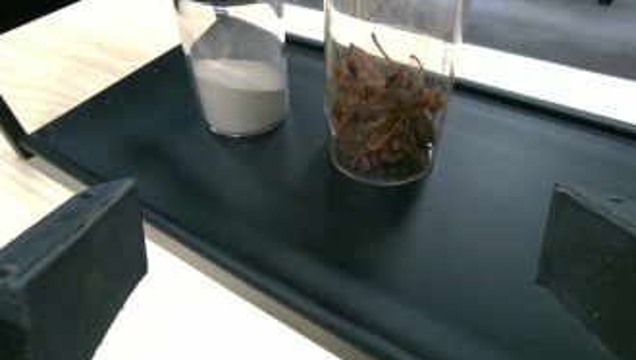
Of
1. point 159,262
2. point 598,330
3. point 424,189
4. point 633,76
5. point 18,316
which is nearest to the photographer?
point 18,316

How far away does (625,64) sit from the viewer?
1539 mm

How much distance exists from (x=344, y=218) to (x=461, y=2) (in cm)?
11.3

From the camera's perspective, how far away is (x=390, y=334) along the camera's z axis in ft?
0.58

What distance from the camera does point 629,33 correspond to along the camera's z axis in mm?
1695

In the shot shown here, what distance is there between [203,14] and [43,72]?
222mm

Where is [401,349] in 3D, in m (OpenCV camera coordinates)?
(0.032, 0.066, 0.167)

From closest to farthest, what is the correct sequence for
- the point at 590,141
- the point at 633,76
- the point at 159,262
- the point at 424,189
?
the point at 159,262, the point at 424,189, the point at 590,141, the point at 633,76

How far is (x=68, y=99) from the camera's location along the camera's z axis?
1.022ft

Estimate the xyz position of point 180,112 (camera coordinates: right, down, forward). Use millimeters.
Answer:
(-94, -46, 281)

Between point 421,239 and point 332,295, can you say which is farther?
point 421,239

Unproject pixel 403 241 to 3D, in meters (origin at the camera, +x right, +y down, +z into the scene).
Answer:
(0.042, 0.030, 0.208)

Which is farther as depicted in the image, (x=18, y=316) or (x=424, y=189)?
(x=424, y=189)

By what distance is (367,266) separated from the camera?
0.20 metres

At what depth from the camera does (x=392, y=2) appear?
160 millimetres

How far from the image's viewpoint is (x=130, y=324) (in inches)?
7.32

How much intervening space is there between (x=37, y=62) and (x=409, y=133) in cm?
33.2

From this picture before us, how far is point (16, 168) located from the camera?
0.26 metres

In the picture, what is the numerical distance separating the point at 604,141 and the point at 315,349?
0.694ft

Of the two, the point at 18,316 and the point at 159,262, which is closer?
the point at 18,316

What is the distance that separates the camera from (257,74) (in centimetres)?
23.2

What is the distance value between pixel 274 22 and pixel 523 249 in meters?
0.17

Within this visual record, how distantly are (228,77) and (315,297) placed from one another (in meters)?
0.13
